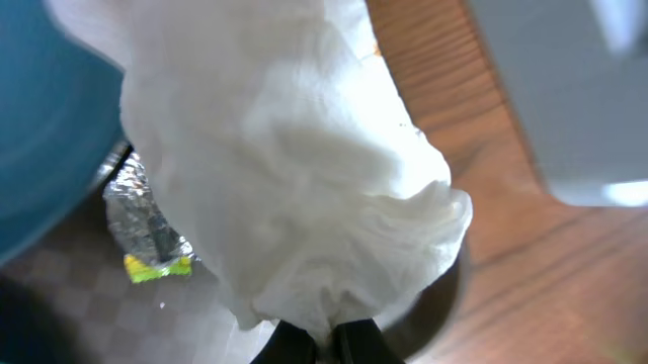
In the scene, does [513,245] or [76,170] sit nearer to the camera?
[76,170]

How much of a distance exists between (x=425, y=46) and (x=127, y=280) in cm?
18.4

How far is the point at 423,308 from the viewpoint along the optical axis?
16.7 cm

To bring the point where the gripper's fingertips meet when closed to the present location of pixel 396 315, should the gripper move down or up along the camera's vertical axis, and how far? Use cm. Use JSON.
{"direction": "down", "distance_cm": 3.4}

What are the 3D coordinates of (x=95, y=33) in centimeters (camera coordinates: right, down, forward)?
(-9.5, -6.1, 13.4)

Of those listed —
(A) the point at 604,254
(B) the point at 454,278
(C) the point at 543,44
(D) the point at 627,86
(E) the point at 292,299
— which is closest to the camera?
(E) the point at 292,299

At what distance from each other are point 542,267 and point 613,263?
0.050 m

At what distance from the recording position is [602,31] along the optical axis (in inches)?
5.07

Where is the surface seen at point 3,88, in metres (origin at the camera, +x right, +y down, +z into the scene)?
(-0.131, -0.038, 0.133)

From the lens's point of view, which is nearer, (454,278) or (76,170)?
(76,170)

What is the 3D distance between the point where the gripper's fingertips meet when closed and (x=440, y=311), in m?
0.099

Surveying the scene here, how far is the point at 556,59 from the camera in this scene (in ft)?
0.486

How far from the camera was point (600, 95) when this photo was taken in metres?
0.139

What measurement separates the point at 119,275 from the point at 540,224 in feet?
0.715

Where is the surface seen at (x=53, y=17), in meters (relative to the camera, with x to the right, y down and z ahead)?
(-0.114, -0.069, 0.136)

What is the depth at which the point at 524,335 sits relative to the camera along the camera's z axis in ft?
0.605

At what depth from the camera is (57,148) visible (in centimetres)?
13.5

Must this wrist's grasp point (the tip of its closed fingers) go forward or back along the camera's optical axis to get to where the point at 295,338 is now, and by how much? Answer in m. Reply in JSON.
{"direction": "back", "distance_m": 0.033}

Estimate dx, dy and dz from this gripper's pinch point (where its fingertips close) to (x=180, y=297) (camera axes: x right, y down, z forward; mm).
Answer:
(-66, 19, 54)

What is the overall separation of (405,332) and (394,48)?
14.4 cm

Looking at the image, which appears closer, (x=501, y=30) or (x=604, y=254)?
(x=501, y=30)

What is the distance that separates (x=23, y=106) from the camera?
134mm

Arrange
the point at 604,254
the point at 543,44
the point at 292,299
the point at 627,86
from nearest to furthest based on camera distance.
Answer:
1. the point at 292,299
2. the point at 627,86
3. the point at 543,44
4. the point at 604,254

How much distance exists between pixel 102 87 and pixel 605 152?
8.73 inches

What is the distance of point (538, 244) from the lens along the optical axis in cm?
18.6

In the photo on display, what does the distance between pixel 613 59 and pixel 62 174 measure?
0.748 ft

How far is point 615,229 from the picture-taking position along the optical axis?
196 mm
